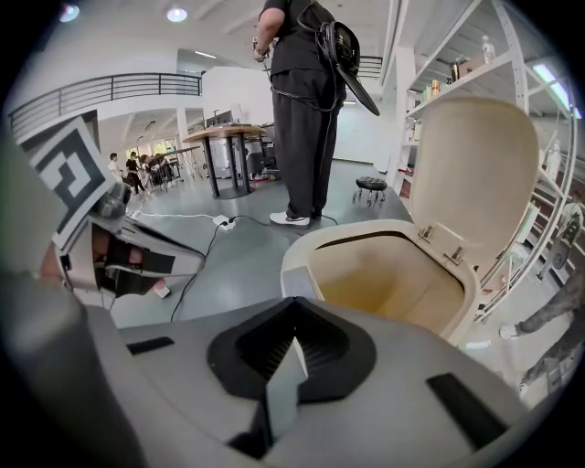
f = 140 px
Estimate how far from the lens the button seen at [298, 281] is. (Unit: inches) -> Estimated at 5.2in.
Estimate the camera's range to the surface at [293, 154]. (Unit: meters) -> 0.688m.
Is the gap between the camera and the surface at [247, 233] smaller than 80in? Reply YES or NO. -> YES.
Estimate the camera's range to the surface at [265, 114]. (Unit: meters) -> Around 2.974m.
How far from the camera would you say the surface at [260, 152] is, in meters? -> 1.922m.
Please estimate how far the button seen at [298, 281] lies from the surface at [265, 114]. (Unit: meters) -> That's roughly 4.246m.
